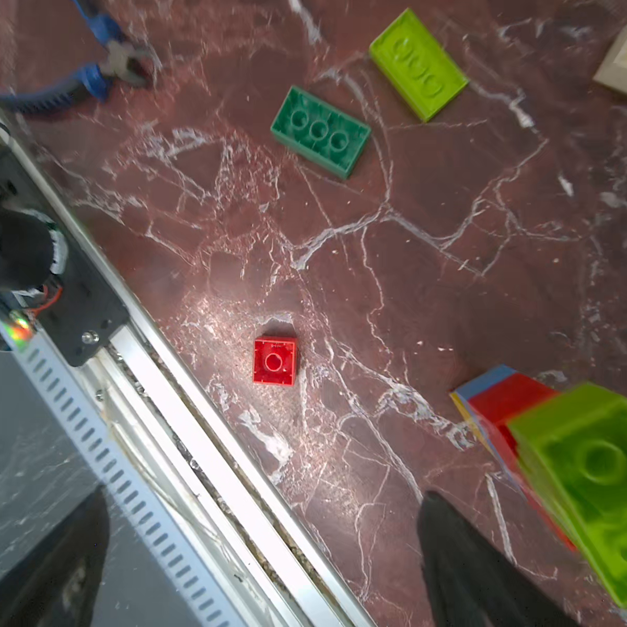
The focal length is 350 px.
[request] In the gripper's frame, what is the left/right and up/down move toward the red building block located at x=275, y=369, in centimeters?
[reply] right by 0.8 / down by 7.1
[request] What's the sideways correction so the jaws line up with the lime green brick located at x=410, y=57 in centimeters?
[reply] right by 10.1
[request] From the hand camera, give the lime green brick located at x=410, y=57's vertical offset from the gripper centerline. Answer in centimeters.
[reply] up by 12.3
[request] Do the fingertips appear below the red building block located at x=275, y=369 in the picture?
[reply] yes
